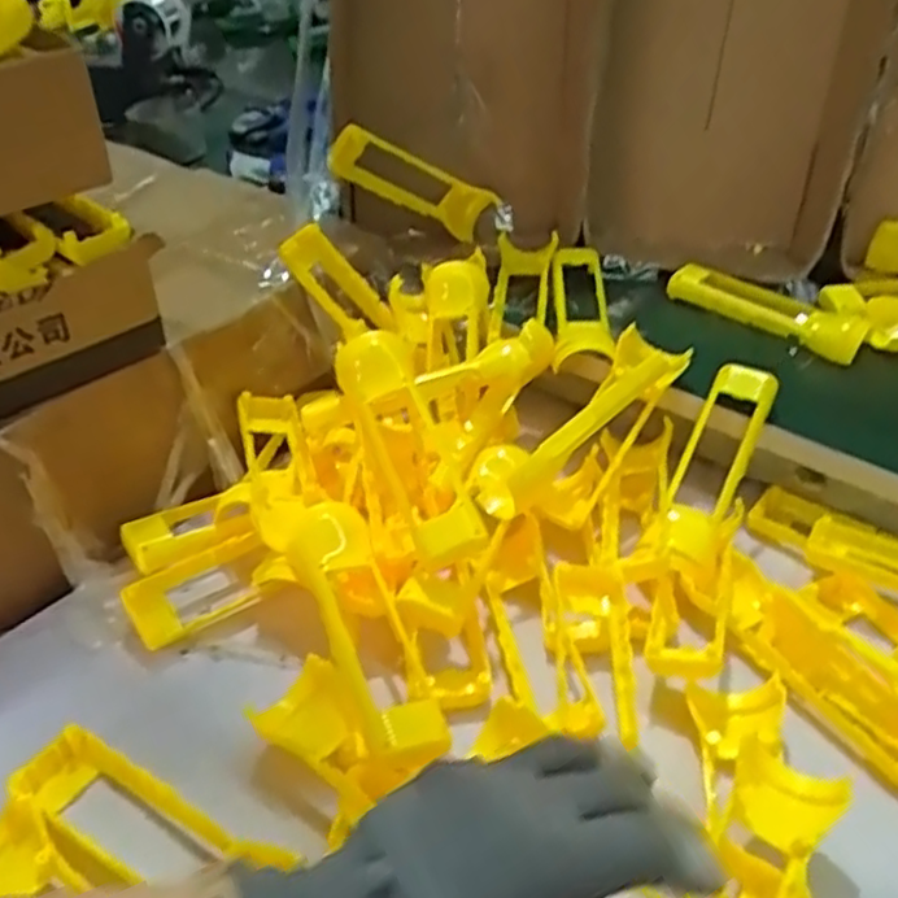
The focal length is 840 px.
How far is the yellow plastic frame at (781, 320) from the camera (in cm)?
70.5
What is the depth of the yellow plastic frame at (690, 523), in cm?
57.3
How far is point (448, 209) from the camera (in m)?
0.741
